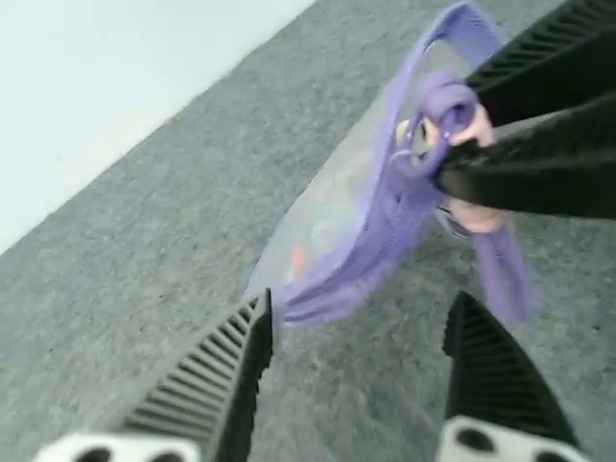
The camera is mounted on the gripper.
[INFO] nearer to lens (the point at [350, 22] / the point at [189, 323]): point at [189, 323]
[INFO] the point at [325, 446] z distance from camera (cm): 25.5
[INFO] the point at [195, 106] distance to camera (cm): 52.5
[INFO] depth difference (the point at [358, 20] farther than the point at [569, 285]) (cm): 26.1
[INFO] real distance the point at [189, 323] to the point at [195, 106] (cm): 29.4
[INFO] the point at [267, 403] depth (cm): 28.1
[INFO] distance the point at [325, 446] to the point at [267, 403] (cm): 4.7
